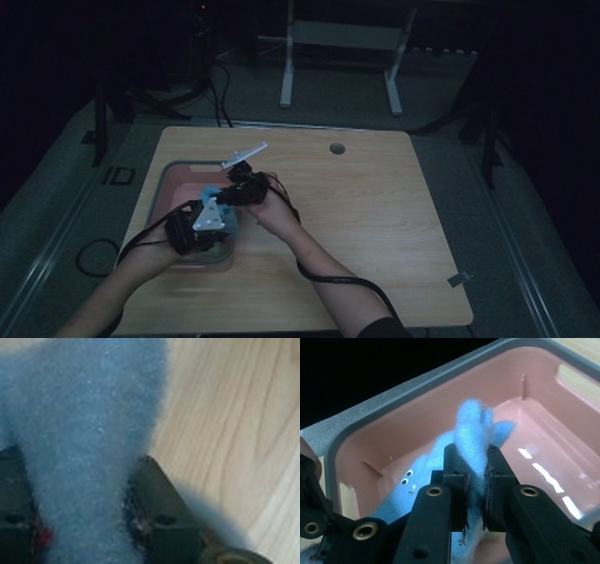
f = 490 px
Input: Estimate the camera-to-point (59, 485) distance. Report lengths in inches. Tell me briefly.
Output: The depth is 3.0 in.
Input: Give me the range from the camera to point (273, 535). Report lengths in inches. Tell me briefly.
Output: Point (273, 535) sits about 8.5 in away.
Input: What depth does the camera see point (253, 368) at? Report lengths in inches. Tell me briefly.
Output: I'd estimate 9.5 in.
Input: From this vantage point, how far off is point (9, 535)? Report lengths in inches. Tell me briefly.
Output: The camera is 2.7 in from point (9, 535).
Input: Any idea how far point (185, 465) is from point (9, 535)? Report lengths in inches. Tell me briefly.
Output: Looks like 6.3 in.
